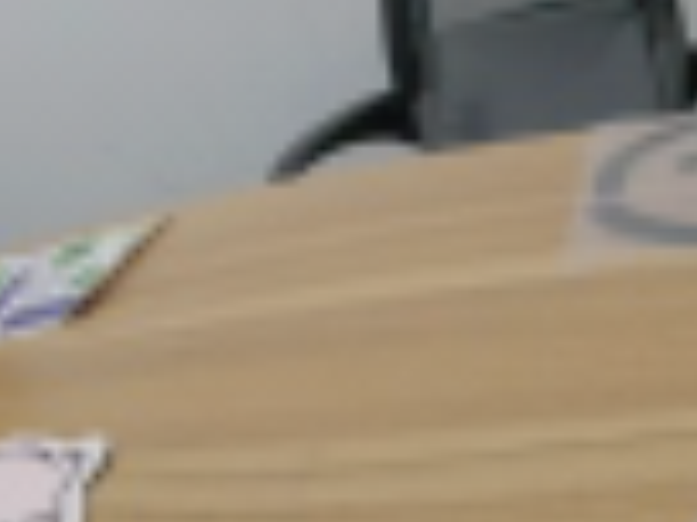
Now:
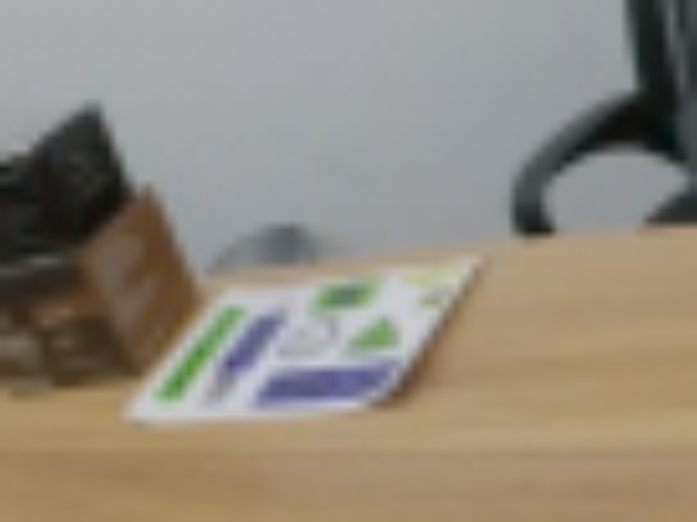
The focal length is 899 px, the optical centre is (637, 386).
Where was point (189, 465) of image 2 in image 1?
out of view
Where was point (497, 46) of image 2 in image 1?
[294, 59]
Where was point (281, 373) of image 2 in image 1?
[20, 308]
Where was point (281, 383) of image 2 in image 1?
[18, 315]
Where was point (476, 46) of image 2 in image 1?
[276, 60]
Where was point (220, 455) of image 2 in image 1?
out of view
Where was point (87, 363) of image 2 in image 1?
out of view
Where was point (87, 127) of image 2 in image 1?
out of view
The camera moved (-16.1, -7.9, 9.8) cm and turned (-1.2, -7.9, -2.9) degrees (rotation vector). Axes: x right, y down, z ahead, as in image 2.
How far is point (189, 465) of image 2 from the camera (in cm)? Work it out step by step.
In image 1: out of view, so can't triangulate
Estimated depth ≈ 43.3 cm
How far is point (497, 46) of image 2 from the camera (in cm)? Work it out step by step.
In image 1: (294, 59)
Lens distortion: too large to triangulate
Estimated depth ≈ 158.9 cm
